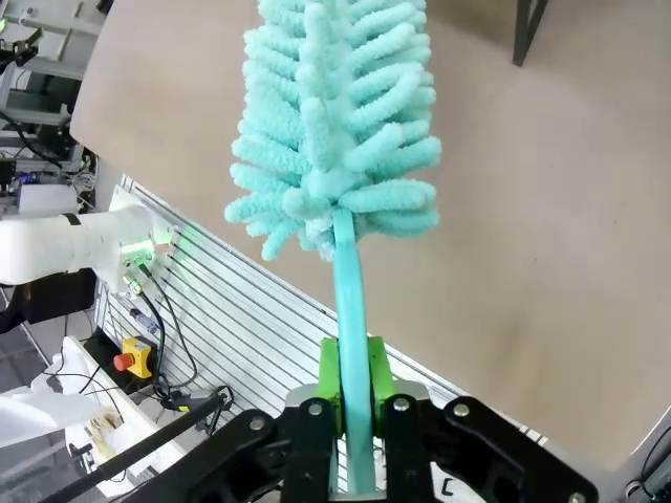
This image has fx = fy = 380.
As seen in the photo, which lies farther from the camera: the point at column 389, row 204 or the point at column 556, row 439?
A: the point at column 556, row 439 B: the point at column 389, row 204
=> A: the point at column 556, row 439
Report the depth value at the point at column 455, row 184.
A: 18.8cm B: 8.8cm C: 40.0cm D: 85.1cm
=> C: 40.0cm
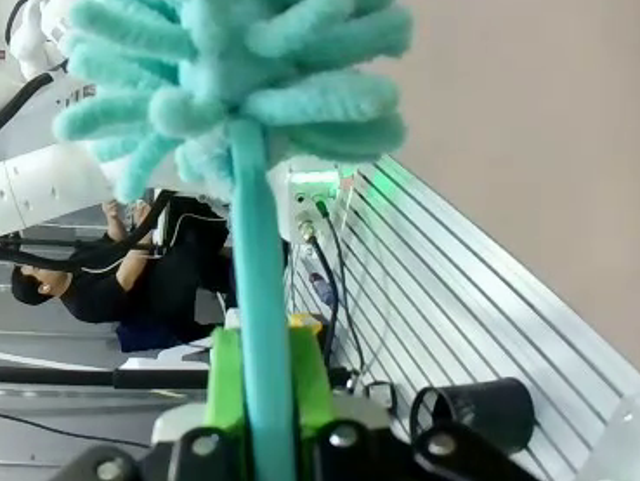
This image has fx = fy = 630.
As seen in the photo, which lies farther from the camera: the point at column 587, row 70 or the point at column 7, row 322?
A: the point at column 7, row 322 B: the point at column 587, row 70
=> A: the point at column 7, row 322
Report the depth value at the point at column 113, row 469.
A: 26.5cm B: 42.3cm C: 10.5cm D: 16.7cm
=> C: 10.5cm
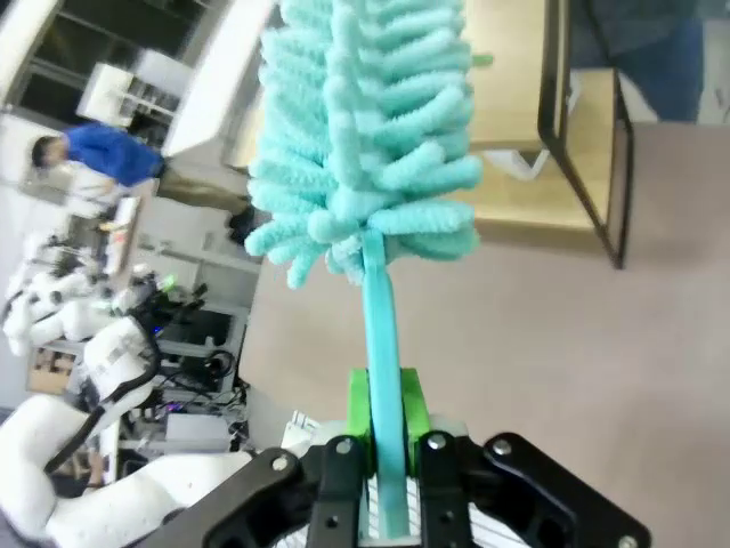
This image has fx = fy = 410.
As seen in the photo, which lies farther from the camera: the point at column 305, row 346 or the point at column 108, row 234?
A: the point at column 108, row 234 B: the point at column 305, row 346
=> A: the point at column 108, row 234
Report the depth value at the point at column 92, row 276.
A: 308.1cm B: 169.0cm
=> B: 169.0cm
